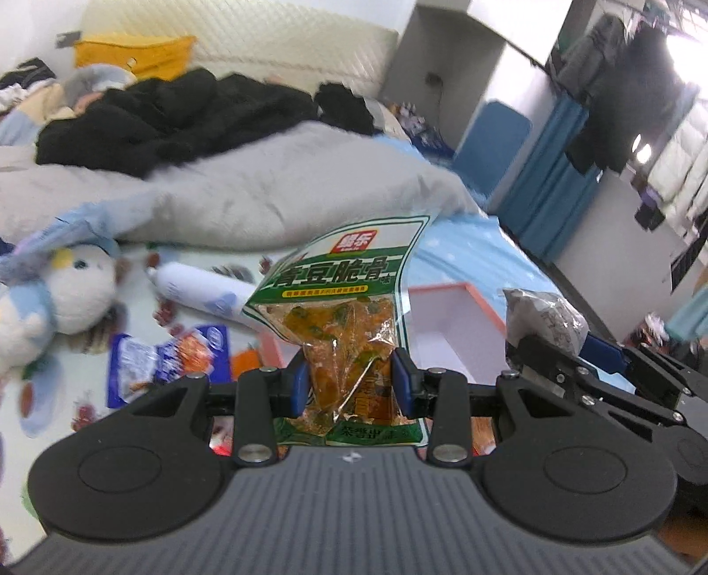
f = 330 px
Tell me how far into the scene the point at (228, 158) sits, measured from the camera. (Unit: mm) 653
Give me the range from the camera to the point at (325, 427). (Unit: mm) 127
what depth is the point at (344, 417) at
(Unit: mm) 129
